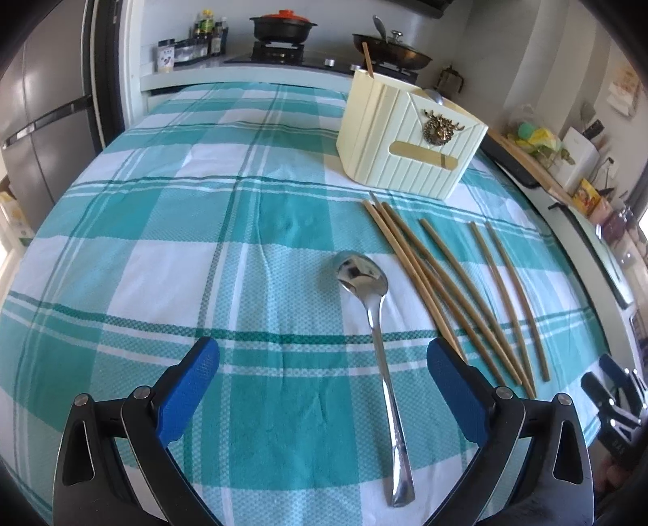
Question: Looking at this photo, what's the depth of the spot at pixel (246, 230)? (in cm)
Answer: 20.4 cm

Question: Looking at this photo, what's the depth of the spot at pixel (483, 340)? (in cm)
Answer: 18.1 cm

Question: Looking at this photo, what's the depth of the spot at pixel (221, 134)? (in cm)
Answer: 31.0 cm

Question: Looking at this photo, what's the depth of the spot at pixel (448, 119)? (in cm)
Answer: 21.1 cm

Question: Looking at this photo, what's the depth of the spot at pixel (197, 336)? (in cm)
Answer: 14.1 cm

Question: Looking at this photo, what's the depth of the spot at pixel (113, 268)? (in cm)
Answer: 15.2 cm

